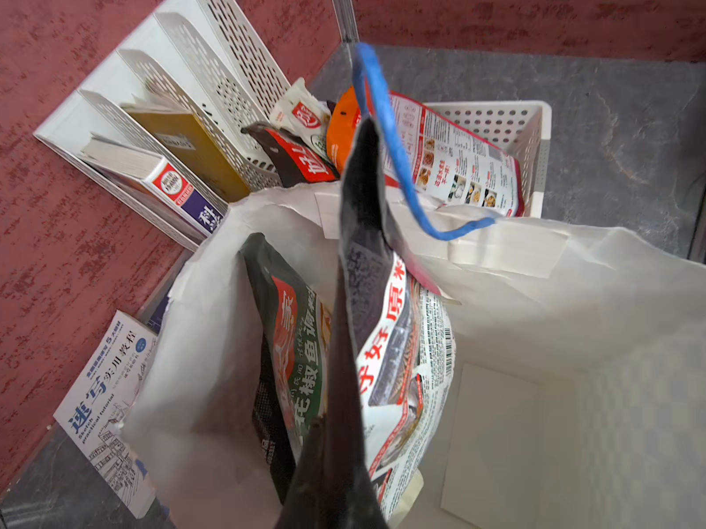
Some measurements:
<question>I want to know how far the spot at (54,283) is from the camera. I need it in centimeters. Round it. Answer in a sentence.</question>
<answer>The range from the camera to the spot at (54,283) is 44 centimeters.</answer>
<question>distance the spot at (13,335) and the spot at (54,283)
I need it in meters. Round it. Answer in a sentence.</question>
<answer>The segment joining the spot at (13,335) and the spot at (54,283) has a length of 0.09 meters.</answer>
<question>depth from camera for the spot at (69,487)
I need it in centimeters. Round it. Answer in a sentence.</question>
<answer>The distance from the camera to the spot at (69,487) is 43 centimeters.</answer>
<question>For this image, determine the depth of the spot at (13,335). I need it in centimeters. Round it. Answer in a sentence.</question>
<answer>The camera sees the spot at (13,335) at a depth of 41 centimeters.</answer>
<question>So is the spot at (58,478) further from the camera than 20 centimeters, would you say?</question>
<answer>Yes</answer>
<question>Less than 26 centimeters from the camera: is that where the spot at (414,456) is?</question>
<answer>Yes</answer>
